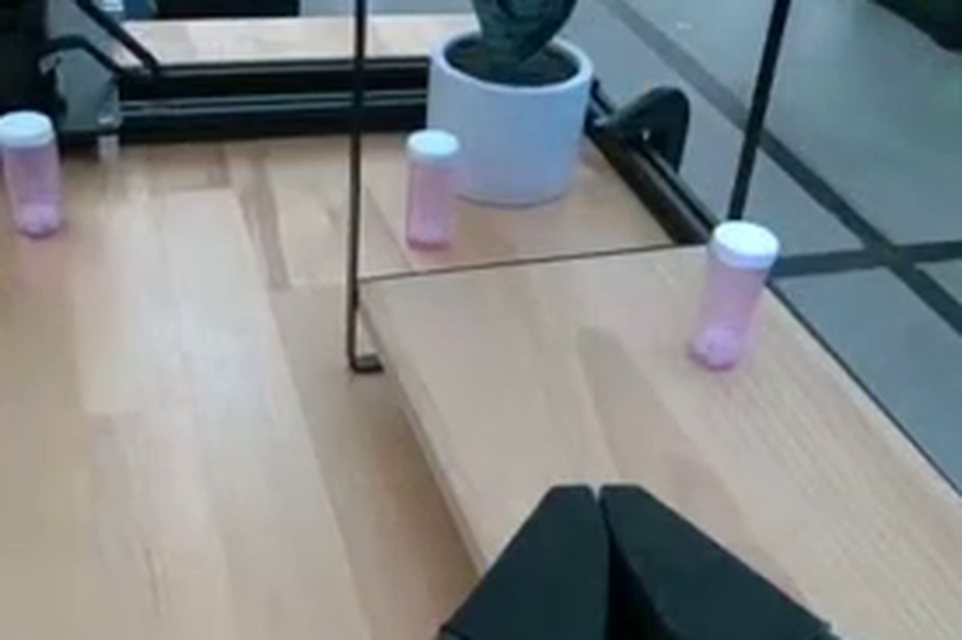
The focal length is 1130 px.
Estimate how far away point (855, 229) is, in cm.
253.9
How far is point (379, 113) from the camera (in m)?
0.744
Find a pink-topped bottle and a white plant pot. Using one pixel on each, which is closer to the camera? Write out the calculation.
Pink-topped bottle: pixel (19, 134), depth ≈ 57.4 cm
White plant pot: pixel (519, 124), depth ≈ 65.8 cm
Comparison: 57.4 < 65.8
Closer: pink-topped bottle
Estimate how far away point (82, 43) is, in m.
0.692
